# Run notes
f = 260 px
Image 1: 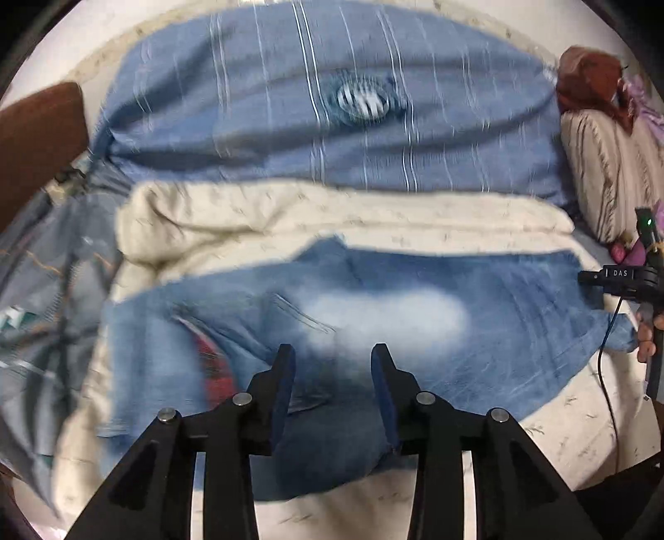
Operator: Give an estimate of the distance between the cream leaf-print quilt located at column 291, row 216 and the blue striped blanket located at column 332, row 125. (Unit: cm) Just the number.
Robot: 16.3
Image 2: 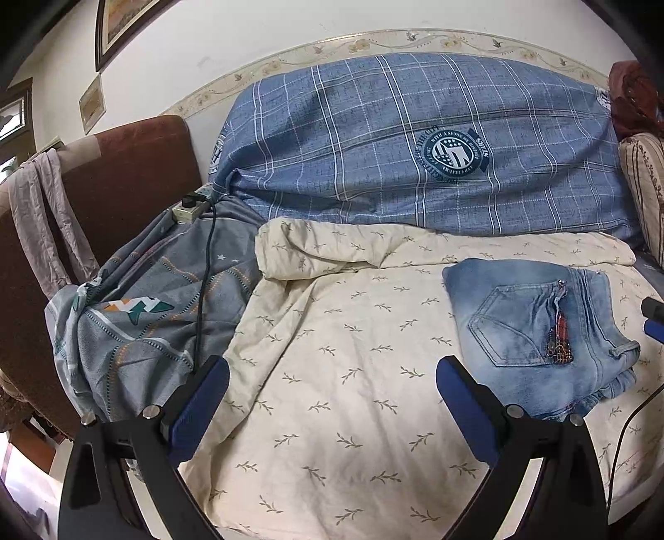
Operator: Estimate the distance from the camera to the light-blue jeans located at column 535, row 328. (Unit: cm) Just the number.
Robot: 19.2
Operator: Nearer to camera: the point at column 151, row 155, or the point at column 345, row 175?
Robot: point at column 345, row 175
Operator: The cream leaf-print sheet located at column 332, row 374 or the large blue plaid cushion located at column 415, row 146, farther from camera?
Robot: large blue plaid cushion
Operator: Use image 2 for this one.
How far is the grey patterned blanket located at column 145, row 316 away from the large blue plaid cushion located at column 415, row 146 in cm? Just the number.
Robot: 56.4
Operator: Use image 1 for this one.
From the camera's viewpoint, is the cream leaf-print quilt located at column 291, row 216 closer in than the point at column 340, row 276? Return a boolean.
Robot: False
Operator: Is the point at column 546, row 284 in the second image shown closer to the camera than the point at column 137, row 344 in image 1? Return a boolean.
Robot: False
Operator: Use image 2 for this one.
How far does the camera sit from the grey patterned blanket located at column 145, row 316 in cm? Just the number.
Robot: 27.1
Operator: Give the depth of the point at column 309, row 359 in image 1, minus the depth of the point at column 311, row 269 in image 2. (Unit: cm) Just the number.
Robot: -23.4
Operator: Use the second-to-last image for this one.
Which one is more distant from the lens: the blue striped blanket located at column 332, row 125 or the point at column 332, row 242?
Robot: blue striped blanket located at column 332, row 125
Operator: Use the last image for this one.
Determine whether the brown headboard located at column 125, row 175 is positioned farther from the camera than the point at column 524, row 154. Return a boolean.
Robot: True
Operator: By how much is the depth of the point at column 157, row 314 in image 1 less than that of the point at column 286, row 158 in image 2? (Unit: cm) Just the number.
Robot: 34.6
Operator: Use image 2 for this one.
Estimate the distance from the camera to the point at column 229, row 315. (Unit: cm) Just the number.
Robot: 35.3
